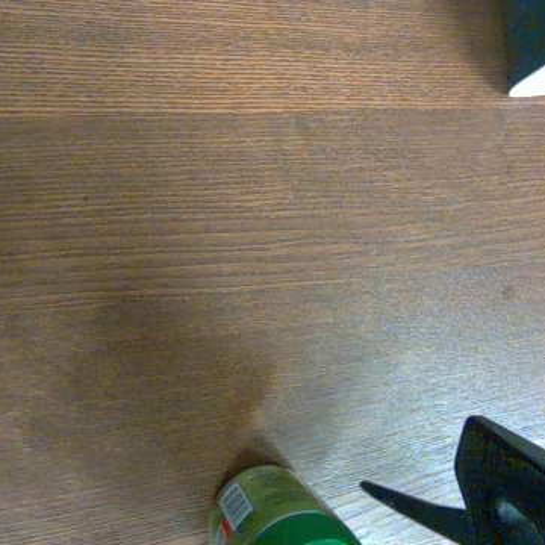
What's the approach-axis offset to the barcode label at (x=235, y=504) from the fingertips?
Roughly 0.112 m.

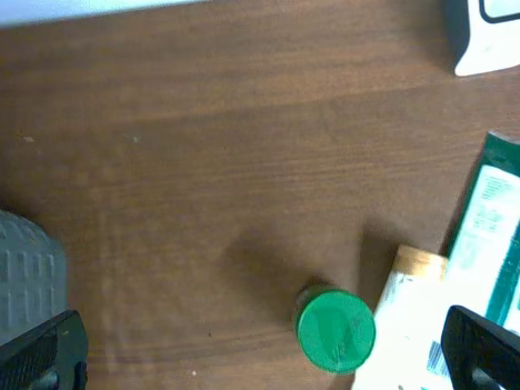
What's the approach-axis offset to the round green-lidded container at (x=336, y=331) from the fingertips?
Roughly 0.151 m.

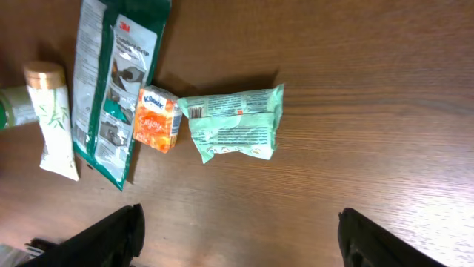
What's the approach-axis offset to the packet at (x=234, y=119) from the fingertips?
Roughly 0.160 m.

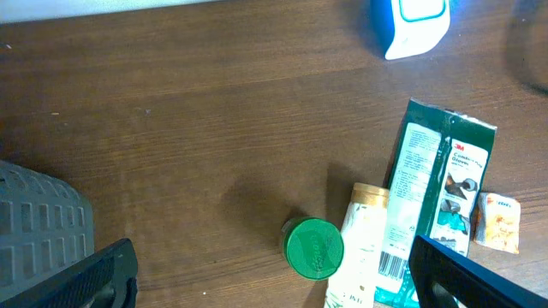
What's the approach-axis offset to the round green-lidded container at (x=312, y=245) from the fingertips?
Roughly 0.162 m.

